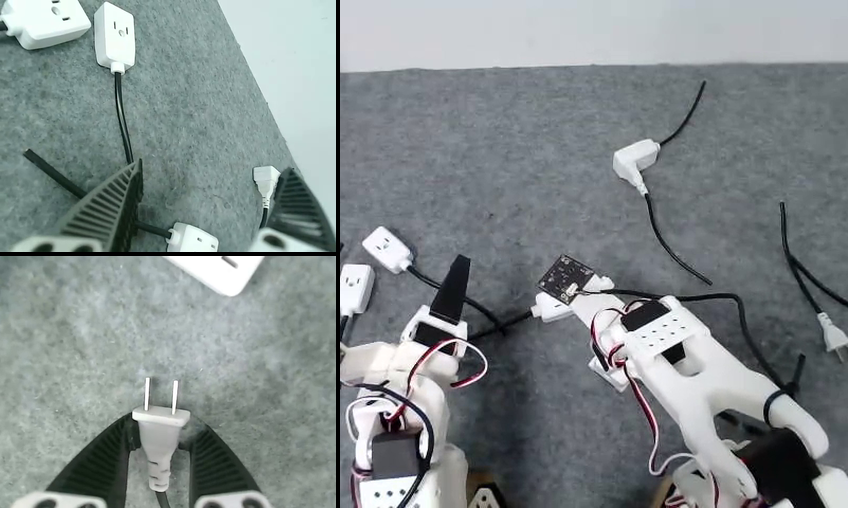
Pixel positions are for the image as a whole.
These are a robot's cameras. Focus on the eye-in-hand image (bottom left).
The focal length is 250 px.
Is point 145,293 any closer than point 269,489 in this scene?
Yes

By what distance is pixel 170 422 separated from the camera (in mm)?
104

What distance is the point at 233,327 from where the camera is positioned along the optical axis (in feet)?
0.35

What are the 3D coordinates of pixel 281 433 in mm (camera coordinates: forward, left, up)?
(125, -58, -26)

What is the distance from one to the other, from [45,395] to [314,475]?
0.14 meters

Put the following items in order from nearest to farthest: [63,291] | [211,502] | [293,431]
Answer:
[211,502] < [63,291] < [293,431]

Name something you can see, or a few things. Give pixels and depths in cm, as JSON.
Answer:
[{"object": "plug", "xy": [157, 448], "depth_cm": 11.0}]

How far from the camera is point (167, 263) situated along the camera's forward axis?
96mm

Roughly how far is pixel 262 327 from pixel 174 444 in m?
0.06

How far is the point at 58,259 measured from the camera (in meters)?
0.10

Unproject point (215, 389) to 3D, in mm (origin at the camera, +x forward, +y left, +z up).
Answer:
(115, -22, -3)

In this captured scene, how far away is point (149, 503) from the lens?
5.38 inches

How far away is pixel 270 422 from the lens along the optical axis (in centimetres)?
12.2

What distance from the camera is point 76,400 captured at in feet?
0.38

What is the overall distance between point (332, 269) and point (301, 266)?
0.01 meters

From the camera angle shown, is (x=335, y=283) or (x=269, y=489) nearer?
(x=335, y=283)

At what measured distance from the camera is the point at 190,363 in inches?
4.36

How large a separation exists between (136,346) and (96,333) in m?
0.02
